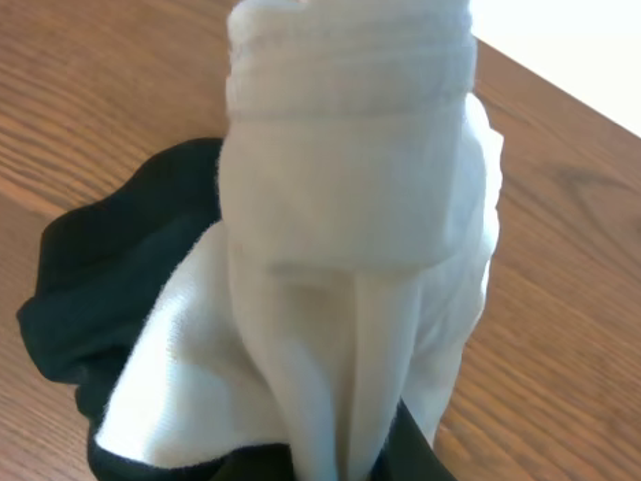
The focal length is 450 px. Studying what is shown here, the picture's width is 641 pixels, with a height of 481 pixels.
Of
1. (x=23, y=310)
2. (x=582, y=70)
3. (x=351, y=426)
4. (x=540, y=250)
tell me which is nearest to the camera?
(x=351, y=426)

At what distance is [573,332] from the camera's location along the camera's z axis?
33.5 centimetres

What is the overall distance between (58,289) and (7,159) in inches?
4.03

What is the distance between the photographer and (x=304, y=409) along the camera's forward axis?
0.259 ft

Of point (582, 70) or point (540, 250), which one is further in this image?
point (582, 70)

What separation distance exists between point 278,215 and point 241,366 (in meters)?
0.034

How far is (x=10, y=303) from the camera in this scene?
0.262 metres

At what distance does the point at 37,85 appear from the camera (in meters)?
0.312

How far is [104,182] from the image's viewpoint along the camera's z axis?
298 mm

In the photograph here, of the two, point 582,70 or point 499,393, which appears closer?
point 499,393

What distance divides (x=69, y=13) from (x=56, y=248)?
0.195 meters

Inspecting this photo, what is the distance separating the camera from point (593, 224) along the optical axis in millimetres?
375

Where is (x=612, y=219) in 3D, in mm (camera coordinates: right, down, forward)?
(258, -18, 381)

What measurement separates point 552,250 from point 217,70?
0.304 m

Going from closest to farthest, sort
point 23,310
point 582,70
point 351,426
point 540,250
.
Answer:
point 351,426 < point 23,310 < point 540,250 < point 582,70

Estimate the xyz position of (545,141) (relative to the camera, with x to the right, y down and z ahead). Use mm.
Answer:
(205, -89, 395)

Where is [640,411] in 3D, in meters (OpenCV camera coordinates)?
(0.240, 0.129, 0.323)

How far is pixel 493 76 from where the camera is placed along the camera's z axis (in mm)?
410

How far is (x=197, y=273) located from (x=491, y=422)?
0.894 feet

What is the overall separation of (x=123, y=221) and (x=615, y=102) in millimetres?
434

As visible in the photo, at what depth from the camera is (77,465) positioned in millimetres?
242

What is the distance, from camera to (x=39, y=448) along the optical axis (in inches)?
9.49

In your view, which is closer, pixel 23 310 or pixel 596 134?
pixel 23 310
